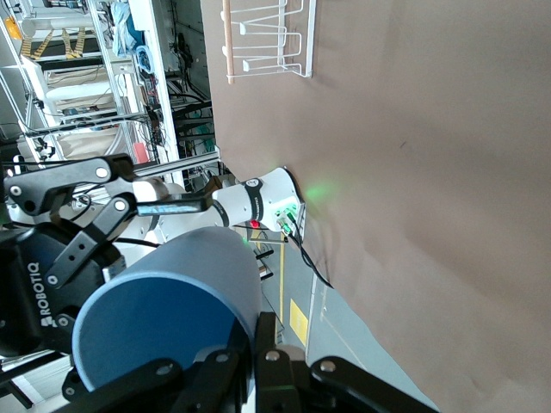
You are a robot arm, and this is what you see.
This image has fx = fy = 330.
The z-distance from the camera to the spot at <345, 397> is 9.7 cm.
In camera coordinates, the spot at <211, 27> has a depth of 125.0 cm.
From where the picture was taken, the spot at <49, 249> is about 23.8 cm away.
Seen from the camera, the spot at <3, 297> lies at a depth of 24.1 cm.
